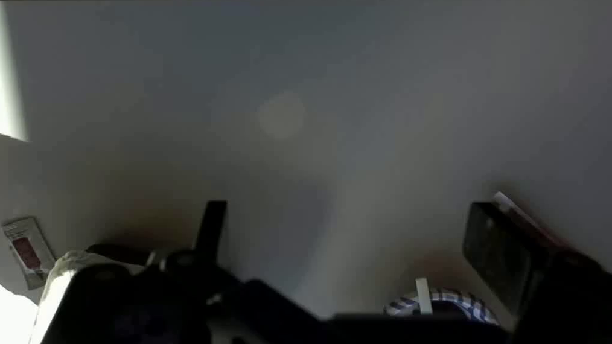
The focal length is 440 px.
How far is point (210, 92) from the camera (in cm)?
40.8
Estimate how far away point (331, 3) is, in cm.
38.5
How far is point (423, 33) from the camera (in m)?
0.392
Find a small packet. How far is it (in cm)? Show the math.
Location: (30, 249)
Edge pixels: (15, 258), (46, 244)
Size in the image = sqrt((46 - 15)**2 + (258 - 244)**2) = 34 px
True size ~ 3.7 cm
Distance from the camera = focal length * true size / size in the image = 440 * 3.7 / 34 = 47.9 cm
